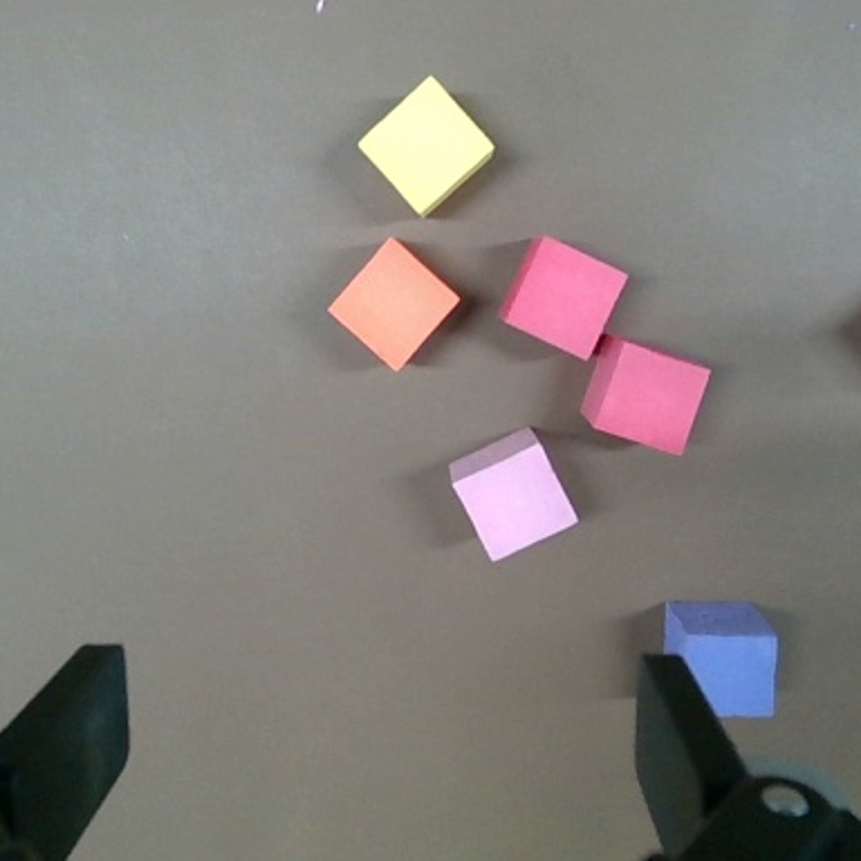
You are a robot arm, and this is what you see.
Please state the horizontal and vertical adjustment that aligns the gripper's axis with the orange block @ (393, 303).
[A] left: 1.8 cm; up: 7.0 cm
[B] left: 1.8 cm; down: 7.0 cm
[A]
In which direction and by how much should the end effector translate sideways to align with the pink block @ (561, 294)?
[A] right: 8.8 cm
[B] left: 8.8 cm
[A]
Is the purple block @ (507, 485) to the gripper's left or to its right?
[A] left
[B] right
[B]
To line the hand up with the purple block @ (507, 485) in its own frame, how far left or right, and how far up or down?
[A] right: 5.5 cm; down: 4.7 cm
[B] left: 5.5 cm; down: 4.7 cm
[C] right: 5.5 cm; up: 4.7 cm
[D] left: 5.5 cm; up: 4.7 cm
[A]
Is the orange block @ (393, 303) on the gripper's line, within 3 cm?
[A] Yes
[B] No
[B]
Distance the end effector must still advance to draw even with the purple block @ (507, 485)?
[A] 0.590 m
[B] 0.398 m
[B]
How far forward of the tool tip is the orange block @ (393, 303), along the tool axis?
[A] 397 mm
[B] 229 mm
[A]
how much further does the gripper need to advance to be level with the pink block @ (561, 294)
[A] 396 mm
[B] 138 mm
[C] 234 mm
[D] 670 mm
[A]
